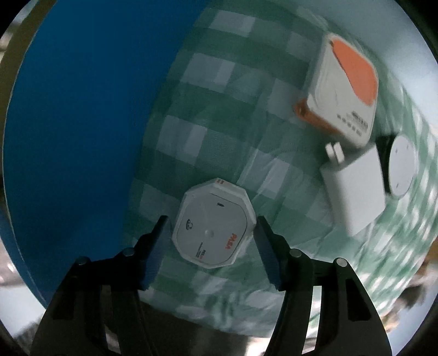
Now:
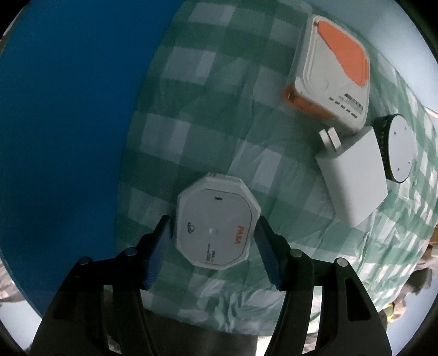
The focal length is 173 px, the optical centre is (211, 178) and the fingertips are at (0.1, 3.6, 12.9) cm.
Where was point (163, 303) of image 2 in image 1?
[164, 298]
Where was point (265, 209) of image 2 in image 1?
[269, 214]
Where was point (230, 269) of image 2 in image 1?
[231, 268]
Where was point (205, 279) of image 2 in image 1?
[207, 277]
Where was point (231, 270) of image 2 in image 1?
[232, 269]
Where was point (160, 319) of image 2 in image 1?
[159, 315]
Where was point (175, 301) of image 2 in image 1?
[175, 297]
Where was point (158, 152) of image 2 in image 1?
[174, 152]
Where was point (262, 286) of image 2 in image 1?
[261, 286]
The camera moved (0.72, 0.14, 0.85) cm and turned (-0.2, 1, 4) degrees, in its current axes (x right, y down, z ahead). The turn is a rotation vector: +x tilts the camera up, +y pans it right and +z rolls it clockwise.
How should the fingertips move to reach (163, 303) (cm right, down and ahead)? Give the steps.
Match in image 1: (164, 298)
Lens distortion: too large to triangulate
Depth by eye ≈ 17.9 cm
Right of the camera ≈ -6.3 cm
Down from the camera ≈ 16.7 cm
Offset = (right, down, depth) − fingertips = (-6.3, 16.7, 17.9) − (0.1, 3.6, 12.9) = (-6.4, 13.1, 5.0) cm
Would closing now pinch that exact spot? no
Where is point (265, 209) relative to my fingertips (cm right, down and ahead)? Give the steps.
Match in image 1: (269, 214)
Lens distortion: small
Corrected for the turn = (269, 214) rotated by (0.2, -1, -4) degrees = (268, 209)
Disparity in x = 268 − 265 = 3 px, too small to triangulate
Depth by eye ≈ 13.6 cm
Right of the camera ≈ 4.5 cm
Down from the camera ≈ 2.6 cm
Offset = (right, down, depth) − fingertips = (4.5, 2.6, 13.6) − (0.1, 3.6, 12.9) = (4.4, -1.0, 0.7) cm
Would closing now pinch that exact spot? maybe
